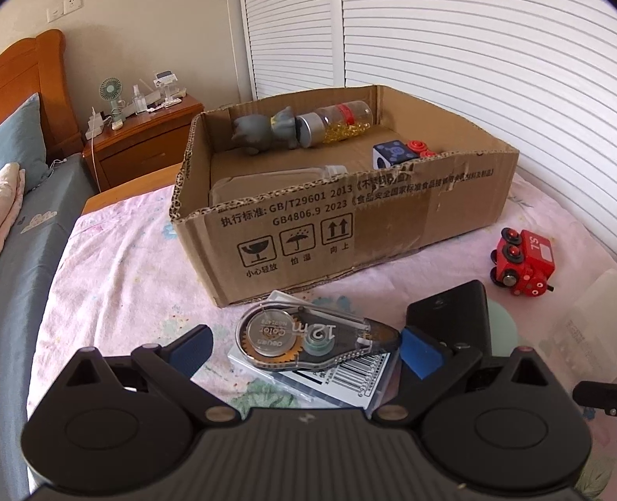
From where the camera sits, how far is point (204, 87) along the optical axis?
1.199 metres

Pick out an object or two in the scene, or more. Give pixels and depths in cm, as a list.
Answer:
- black rectangular slab (455, 313): 14.0 cm
- barcode label (337, 382): 13.8 cm
- blue-and-white cube (392, 154): 23.9 cm
- gold gear wheel (294, 351): 14.6 cm

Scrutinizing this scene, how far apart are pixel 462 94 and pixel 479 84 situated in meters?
0.047

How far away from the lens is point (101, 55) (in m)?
0.806

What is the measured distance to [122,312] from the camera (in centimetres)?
19.0

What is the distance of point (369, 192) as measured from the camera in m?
0.161

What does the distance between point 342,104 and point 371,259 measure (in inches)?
8.61

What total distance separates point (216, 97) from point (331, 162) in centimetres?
126.9

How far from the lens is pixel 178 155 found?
0.974 m

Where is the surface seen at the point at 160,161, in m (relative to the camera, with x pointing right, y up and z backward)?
(-0.543, 0.331, -0.943)

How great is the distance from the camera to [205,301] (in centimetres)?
19.5

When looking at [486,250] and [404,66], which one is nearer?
[486,250]

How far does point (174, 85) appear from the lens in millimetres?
987

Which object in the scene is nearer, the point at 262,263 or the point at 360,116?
the point at 262,263

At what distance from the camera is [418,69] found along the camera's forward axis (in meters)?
0.483

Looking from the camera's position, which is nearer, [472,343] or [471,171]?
[472,343]

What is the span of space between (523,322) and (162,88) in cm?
131.7

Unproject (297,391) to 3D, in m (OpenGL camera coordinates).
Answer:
(-0.006, -0.075, -0.142)
